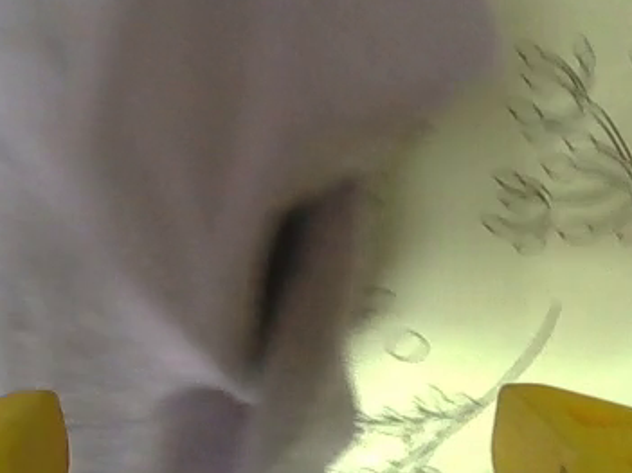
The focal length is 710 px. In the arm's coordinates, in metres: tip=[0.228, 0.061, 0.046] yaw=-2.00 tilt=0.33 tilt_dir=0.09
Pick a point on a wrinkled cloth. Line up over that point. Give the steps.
Wrinkled cloth: at (63, 0)
Going straight down, the gripper lands at: (289, 389)
Error right in the image ≈ -0.030 m
Error up in the image ≈ 0.056 m
Image right, in the arm's axes = (cos(yaw), sin(yaw)) = (cos(-2.00), sin(-2.00)) = (-0.416, -0.909)
Image up, in the arm's axes = (-sin(yaw), cos(yaw)) = (0.909, -0.416)
Move = error right * image right + error up * image up = -0.030 * (-0.416, -0.909) + 0.056 * (0.909, -0.416) = (0.063, 0.004) m
Goal = tip + move = (0.228, 0.061) + (0.063, 0.004) = (0.291, 0.065) m
Distance to move = sqrt(0.063^2 + 0.004^2) = 0.063 m
Already lined up (within 0.02 m)? 0.063 >= 0.02, so no
